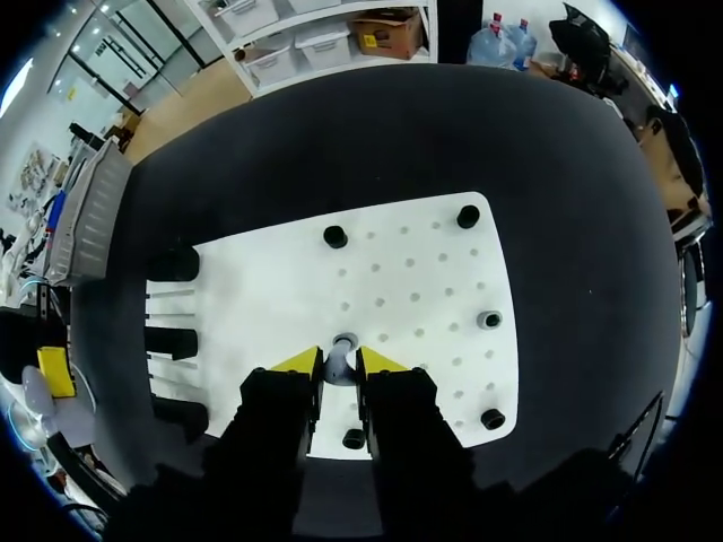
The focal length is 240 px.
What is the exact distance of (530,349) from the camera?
0.357 ft

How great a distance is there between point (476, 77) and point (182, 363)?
387 mm

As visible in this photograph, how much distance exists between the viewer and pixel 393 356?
0.123 meters

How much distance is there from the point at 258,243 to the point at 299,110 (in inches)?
5.58

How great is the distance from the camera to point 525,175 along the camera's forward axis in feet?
0.440

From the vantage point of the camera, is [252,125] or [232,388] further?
[252,125]

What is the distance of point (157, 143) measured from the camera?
163.7cm

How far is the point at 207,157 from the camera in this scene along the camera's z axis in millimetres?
210

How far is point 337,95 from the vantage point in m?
0.191

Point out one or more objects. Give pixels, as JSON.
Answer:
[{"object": "earbud", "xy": [343, 343]}]

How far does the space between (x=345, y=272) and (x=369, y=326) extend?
3.4 cm

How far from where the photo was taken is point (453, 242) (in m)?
0.130

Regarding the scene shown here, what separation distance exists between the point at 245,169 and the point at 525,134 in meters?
0.251

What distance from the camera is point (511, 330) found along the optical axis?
11.1 cm

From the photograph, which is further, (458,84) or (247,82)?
(247,82)

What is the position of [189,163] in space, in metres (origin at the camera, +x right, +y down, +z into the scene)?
(-0.185, -0.117, 0.217)

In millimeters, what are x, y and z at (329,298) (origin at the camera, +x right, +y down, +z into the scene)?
(-10, 21, 138)

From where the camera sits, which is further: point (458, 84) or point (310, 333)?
point (458, 84)
